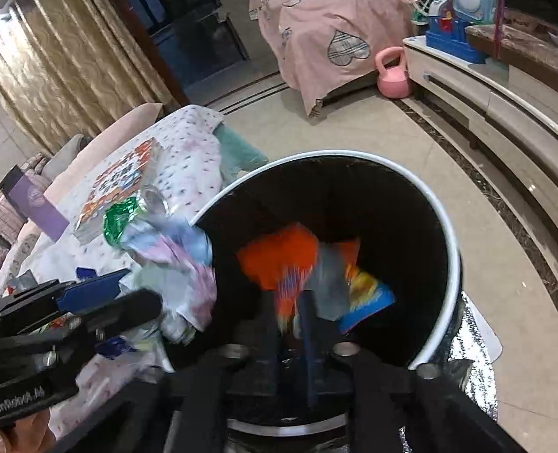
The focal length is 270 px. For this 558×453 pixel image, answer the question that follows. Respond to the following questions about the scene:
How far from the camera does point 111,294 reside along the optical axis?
157 mm

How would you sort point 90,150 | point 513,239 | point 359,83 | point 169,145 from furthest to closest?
point 90,150, point 359,83, point 513,239, point 169,145

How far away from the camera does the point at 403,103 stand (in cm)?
112.2

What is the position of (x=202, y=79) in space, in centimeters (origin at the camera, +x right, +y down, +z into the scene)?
(-103.1, -198.3, 318.3)

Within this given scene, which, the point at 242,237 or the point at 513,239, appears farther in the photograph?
the point at 513,239

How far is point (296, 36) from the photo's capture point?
102.6cm

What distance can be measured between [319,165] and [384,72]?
121.0cm

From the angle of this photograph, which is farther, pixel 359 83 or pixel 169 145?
pixel 359 83

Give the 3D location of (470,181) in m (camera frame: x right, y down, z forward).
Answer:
(0.617, -0.144, 0.713)

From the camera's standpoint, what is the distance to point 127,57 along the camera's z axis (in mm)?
1607

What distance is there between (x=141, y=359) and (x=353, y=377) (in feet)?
0.633

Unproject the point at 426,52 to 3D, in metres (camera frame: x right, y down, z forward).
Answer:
(0.570, -0.675, 0.784)

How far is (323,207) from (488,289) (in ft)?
1.867

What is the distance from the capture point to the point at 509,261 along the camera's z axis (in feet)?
1.694

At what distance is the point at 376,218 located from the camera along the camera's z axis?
213mm

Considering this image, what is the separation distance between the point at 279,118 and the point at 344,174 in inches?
54.95

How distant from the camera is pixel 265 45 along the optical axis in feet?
9.301

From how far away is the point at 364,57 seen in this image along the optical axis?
1.058 metres

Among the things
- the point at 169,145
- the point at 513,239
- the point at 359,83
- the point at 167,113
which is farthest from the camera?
the point at 167,113

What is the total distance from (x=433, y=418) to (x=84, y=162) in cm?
205.1

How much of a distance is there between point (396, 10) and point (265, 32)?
943 mm

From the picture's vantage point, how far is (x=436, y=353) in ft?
0.313

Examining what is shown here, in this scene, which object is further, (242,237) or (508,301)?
(508,301)
